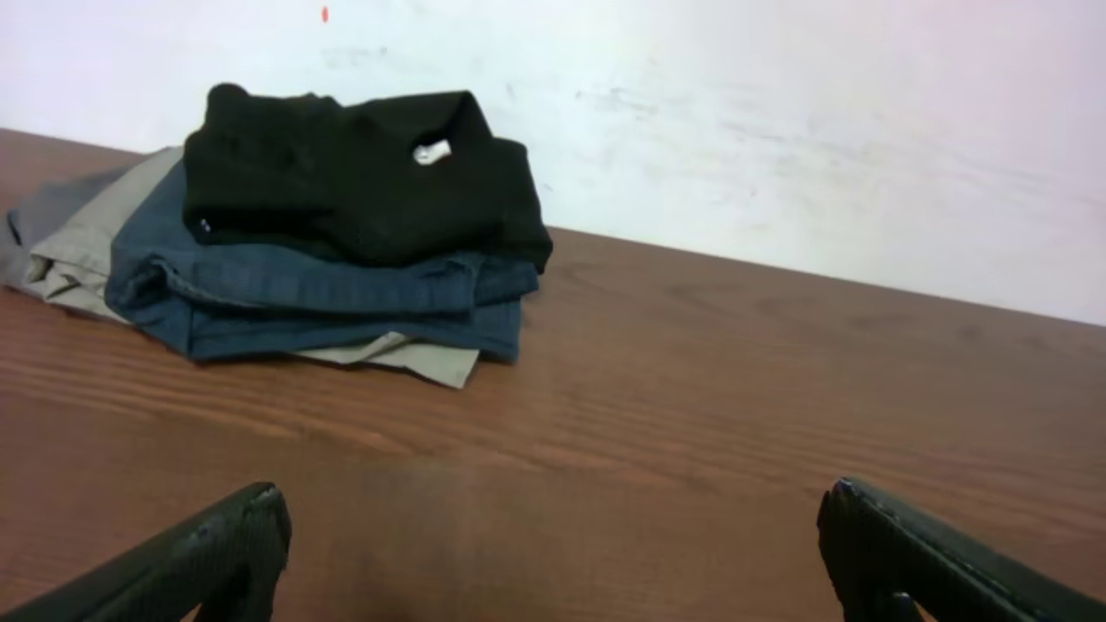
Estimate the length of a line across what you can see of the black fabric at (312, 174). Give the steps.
Real span ~ 22.4 cm
Edges: (187, 171), (532, 182)
Apparent span = sqrt((532 - 187)**2 + (182 - 171)**2) = 345 px
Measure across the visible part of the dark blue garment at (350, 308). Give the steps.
Real span ~ 24.5 cm
Edges: (113, 241), (515, 355)
Apparent span = sqrt((515 - 113)**2 + (355 - 241)**2) = 418 px
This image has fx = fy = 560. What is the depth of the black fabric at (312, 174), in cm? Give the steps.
Distance from the camera = focal length * real span / apparent span = 560 * 22.4 / 345 = 36.4 cm
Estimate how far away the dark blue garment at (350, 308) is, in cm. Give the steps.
Distance from the camera = focal length * real span / apparent span = 560 * 24.5 / 418 = 32.8 cm
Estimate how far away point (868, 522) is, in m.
0.082
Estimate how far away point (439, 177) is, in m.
0.386
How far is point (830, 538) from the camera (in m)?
0.092
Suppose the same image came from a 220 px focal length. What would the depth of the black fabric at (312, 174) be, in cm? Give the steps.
Distance from the camera = focal length * real span / apparent span = 220 * 22.4 / 345 = 14.3 cm
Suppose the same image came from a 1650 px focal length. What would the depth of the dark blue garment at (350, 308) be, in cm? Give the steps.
Distance from the camera = focal length * real span / apparent span = 1650 * 24.5 / 418 = 96.7 cm
